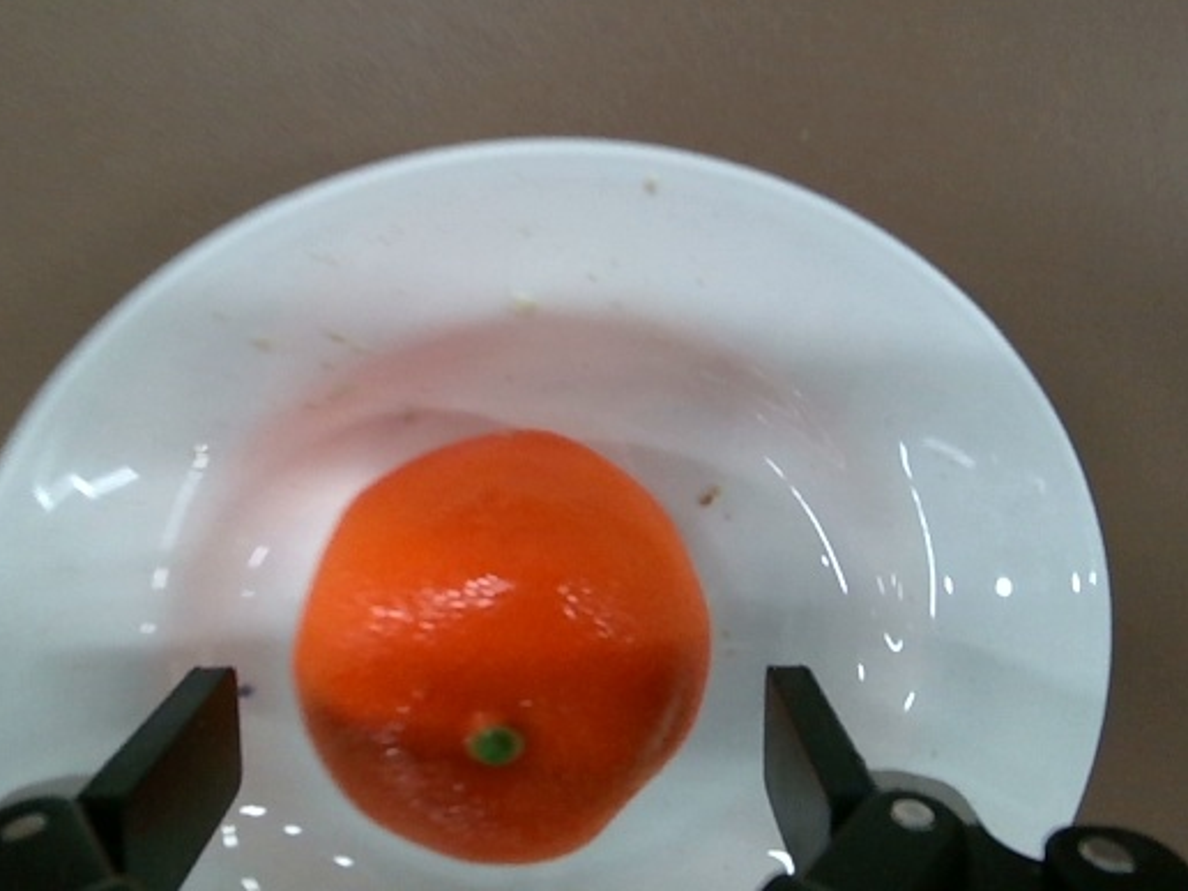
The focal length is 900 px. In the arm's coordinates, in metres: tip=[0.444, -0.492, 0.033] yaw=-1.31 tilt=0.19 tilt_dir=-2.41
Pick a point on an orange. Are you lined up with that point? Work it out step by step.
Orange: pixel (505, 643)
Spot straight below the gripper: (504, 685)
Error right in the image ≈ 0.001 m
Error up in the image ≈ 0.022 m
Image right, in the arm's axes = (cos(yaw), sin(yaw)) = (cos(-1.31), sin(-1.31)) = (0.258, -0.966)
Image up, in the arm's axes = (-sin(yaw), cos(yaw)) = (0.966, 0.258)
Move = error right × image right + error up × image up = 0.001 × (0.258, -0.966) + 0.022 × (0.966, 0.258) = (0.022, 0.005) m
New position = tip + move = (0.444, -0.492) + (0.022, 0.005) = (0.466, -0.487) m
Length of the move = √(0.022² + 0.005²) = 0.023 m
Lined up (within 0.02 m)? 0.023 ≥ 0.02, so no
